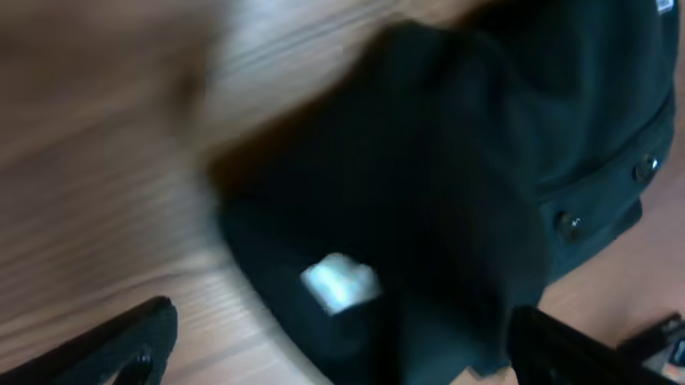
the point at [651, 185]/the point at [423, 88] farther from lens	point at [651, 185]
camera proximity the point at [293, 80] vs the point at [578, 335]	point at [578, 335]
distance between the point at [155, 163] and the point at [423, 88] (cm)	12
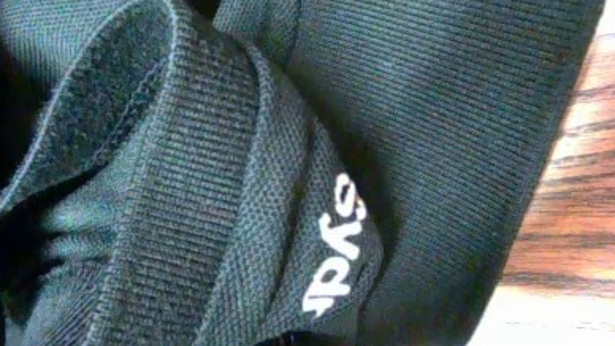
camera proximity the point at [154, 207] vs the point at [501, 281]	point at [154, 207]
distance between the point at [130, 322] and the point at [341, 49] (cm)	6
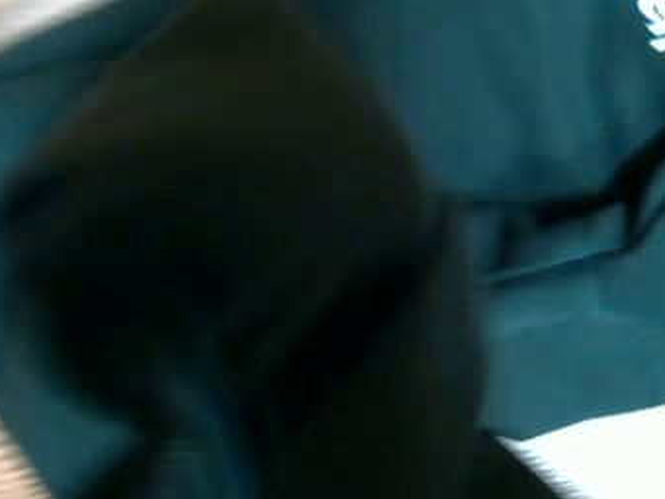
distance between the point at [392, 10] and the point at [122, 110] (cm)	8
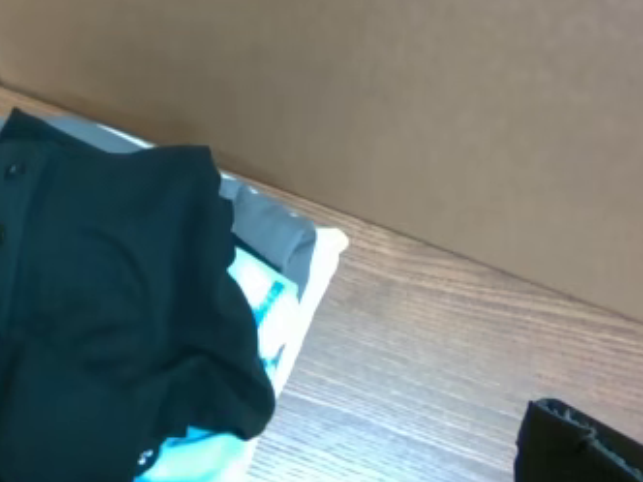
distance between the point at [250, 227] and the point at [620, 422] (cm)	36
